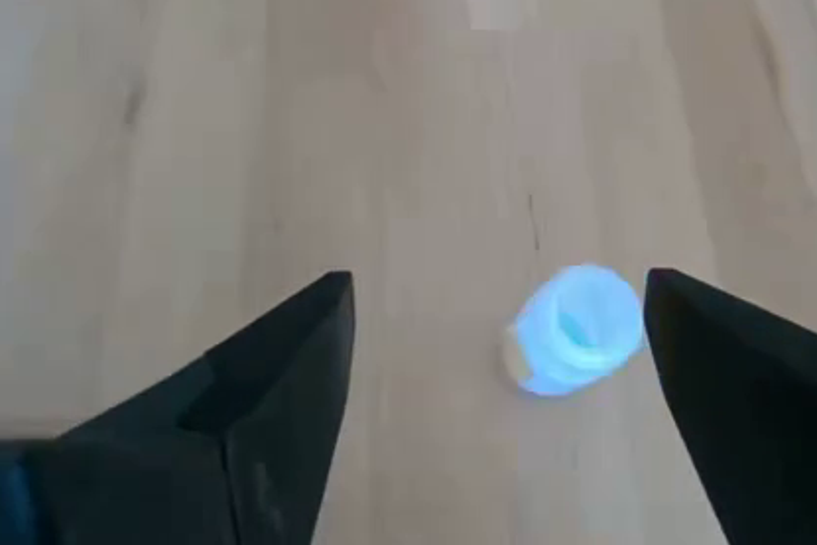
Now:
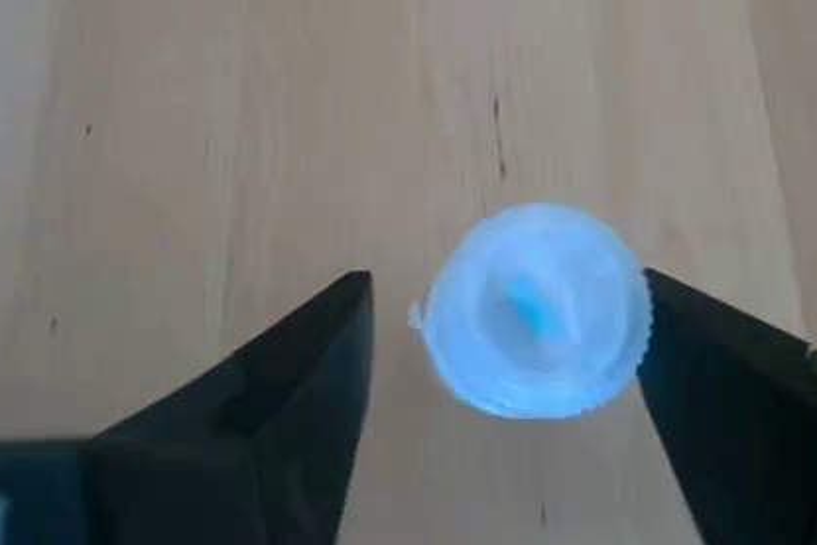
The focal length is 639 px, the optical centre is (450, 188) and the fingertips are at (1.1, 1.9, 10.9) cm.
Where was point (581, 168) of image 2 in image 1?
[586, 241]
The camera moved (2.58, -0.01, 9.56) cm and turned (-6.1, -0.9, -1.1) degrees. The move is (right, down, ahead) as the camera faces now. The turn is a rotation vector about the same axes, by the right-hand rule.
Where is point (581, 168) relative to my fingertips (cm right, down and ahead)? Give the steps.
In image 1: (586, 241)
Lens distortion: small, but the point shifts too little to triangulate reliably
Depth ≈ 16.4 cm
Right of the camera = (x - centre x) * depth / focal length = (581 - 450) * 16.4 / 639 = 3.4 cm
Down from the camera = (y - centre y) * depth / focal length = (168 - 188) * 16.4 / 639 = -0.5 cm
From the fingertips = (right, down, depth) - fingertips = (3.4, -0.5, 16.4) - (1.1, 1.9, 10.9) = (2.3, -2.4, 5.5) cm
Would the fingertips close on that exact spot? no
